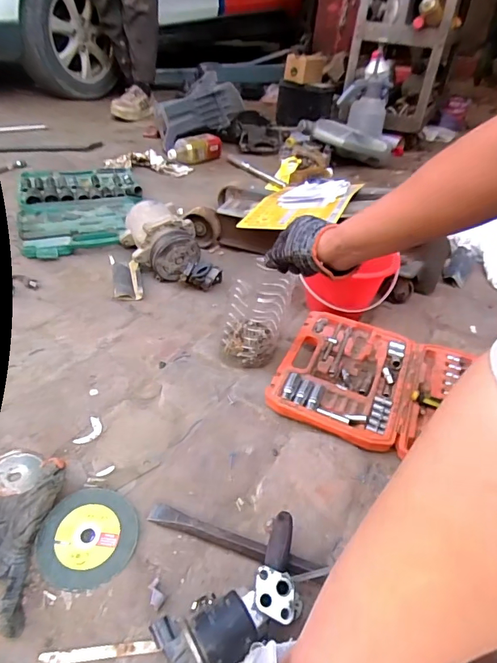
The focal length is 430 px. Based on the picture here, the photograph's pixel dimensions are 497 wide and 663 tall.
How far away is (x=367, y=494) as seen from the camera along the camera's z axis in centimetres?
54.9

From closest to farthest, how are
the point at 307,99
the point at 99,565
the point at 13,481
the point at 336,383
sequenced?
the point at 99,565, the point at 13,481, the point at 336,383, the point at 307,99

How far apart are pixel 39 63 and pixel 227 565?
2054mm

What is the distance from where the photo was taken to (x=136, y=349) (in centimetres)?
71.9

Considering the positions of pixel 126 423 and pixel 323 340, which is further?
pixel 323 340

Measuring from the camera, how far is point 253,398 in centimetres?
65.2

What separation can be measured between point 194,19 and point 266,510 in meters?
2.707

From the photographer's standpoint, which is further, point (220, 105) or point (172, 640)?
point (220, 105)

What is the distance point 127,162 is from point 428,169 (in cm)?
111.6

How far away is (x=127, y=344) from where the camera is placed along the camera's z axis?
0.724 metres

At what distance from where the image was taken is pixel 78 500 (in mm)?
489

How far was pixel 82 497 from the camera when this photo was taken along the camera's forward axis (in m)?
0.493

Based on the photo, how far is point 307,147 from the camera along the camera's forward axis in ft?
4.825

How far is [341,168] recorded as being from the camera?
4.889 ft

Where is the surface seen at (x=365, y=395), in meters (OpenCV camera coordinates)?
(0.180, 0.099, 0.659)

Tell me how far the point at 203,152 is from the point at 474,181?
1.222 metres

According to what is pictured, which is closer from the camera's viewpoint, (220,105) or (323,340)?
(323,340)

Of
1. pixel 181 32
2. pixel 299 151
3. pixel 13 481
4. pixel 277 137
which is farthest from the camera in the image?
pixel 181 32

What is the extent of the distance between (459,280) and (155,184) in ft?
2.834

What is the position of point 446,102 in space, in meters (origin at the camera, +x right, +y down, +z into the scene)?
(0.958, -1.106, 2.072)

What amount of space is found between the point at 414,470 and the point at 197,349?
1.777ft

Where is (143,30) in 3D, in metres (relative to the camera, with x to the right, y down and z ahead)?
(-0.416, -1.187, 1.695)

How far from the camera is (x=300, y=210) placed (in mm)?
935
